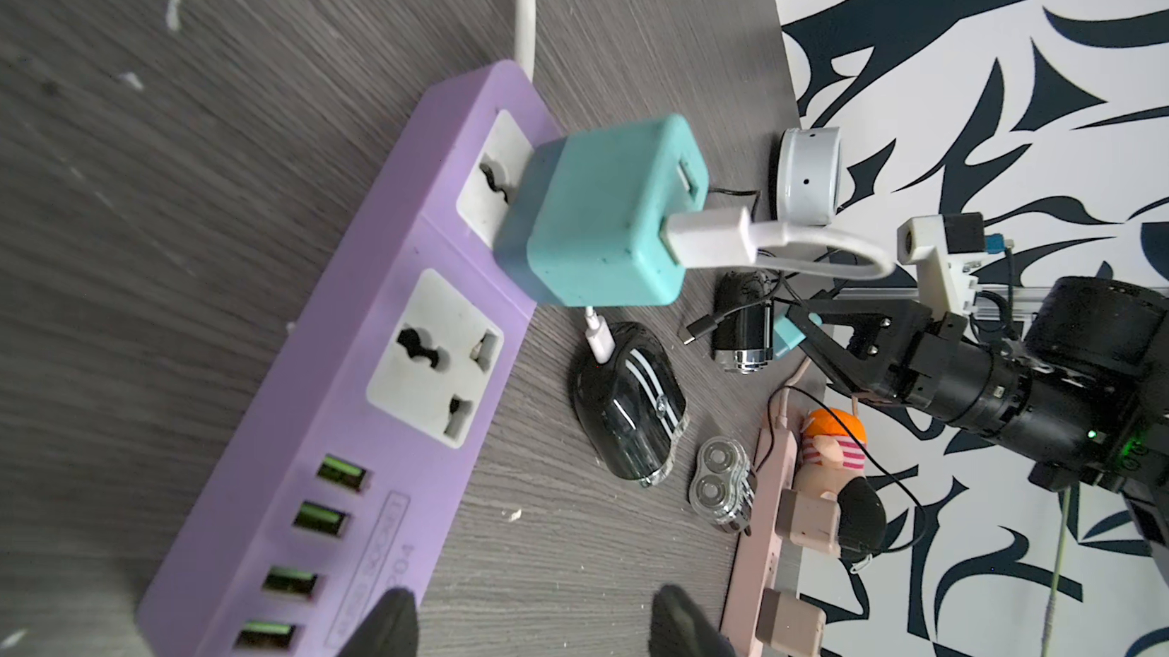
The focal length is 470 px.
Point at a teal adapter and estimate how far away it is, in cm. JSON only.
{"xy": [581, 249], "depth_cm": 11.1}
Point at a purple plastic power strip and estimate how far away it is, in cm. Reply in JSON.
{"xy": [312, 417], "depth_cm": 9.6}
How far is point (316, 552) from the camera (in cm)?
9.7
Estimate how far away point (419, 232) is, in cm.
11.2
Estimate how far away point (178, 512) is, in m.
0.10
